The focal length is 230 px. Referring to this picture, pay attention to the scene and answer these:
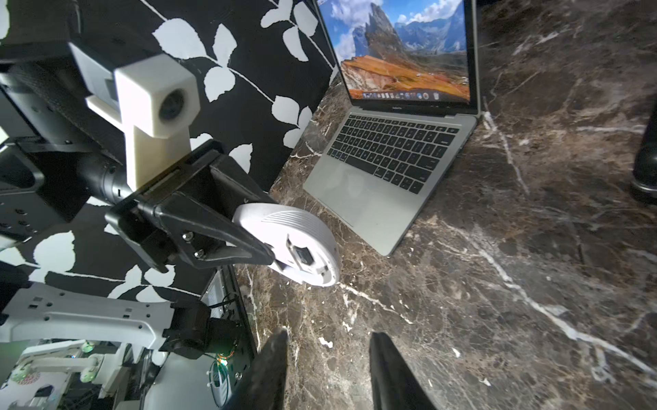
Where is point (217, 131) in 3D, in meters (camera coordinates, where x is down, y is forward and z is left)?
(-0.204, 0.631, 0.297)

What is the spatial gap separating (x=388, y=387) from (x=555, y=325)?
21.4 cm

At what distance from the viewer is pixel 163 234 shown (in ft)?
0.538

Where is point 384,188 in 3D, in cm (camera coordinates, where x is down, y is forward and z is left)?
(-3.3, 37.0, -9.5)

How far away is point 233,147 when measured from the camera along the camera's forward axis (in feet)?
2.172

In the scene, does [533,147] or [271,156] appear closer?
[533,147]

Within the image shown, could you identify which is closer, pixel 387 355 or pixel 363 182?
pixel 387 355

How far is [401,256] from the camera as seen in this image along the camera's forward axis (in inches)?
12.21

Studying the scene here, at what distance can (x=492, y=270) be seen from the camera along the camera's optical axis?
23.4cm

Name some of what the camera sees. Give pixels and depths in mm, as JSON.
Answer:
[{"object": "silver laptop", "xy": [384, 156], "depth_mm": 398}]

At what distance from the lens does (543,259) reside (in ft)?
0.689

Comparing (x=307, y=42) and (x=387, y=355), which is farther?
(x=307, y=42)

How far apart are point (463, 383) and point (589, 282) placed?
13.3 cm

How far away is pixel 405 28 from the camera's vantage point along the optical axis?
1.015ft

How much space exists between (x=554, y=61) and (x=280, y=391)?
40.9 cm

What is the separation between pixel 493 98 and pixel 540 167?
0.384ft

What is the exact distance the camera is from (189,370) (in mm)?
598

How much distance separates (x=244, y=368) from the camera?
441 mm
